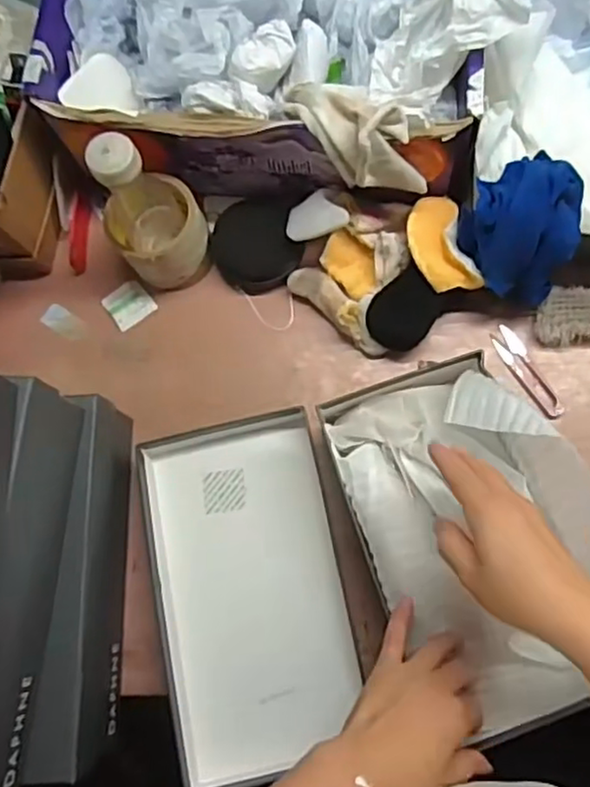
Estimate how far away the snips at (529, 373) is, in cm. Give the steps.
Opposite edges: (498, 326), (557, 420)
True size ≈ 11.1 cm
Size in pixels = √((557 - 498)² + (420 - 326)²) = 111 px
Focal length ≈ 650 px
Distance = focal length · true size / size in pixels = 650 · 11.1 / 111 = 65.0 cm
